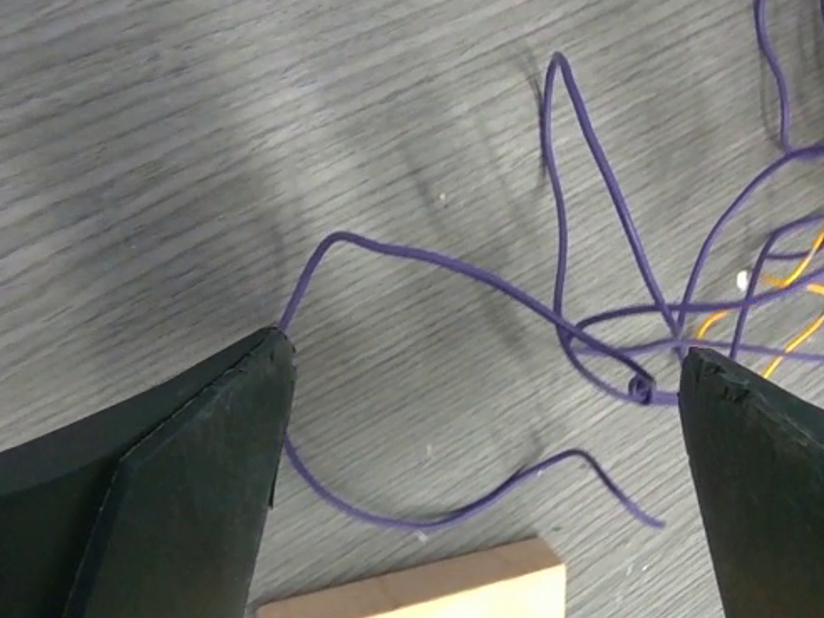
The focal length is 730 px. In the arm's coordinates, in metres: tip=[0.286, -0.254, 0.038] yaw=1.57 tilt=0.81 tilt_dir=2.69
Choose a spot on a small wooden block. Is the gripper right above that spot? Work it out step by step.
Small wooden block: at (466, 610)
Going straight down, the gripper lands at: (437, 327)
Error right in the image ≈ 0.002 m
Error up in the image ≈ -0.068 m
Image right, in the arm's axes = (cos(yaw), sin(yaw)) = (cos(1.57), sin(1.57)) = (0.001, 1.000)
Image up, in the arm's axes = (-sin(yaw), cos(yaw)) = (-1.000, 0.001)
Move = error right × image right + error up × image up = 0.002 × (0.001, 1.000) + (-0.068) × (-1.000, 0.001) = (0.068, 0.002) m
Target = tip + move = (0.286, -0.254) + (0.068, 0.002) = (0.354, -0.252) m
Distance to move = √(0.068² + 0.002²) = 0.068 m
Lined up (within 0.02 m)? 0.068 ≥ 0.02, so no
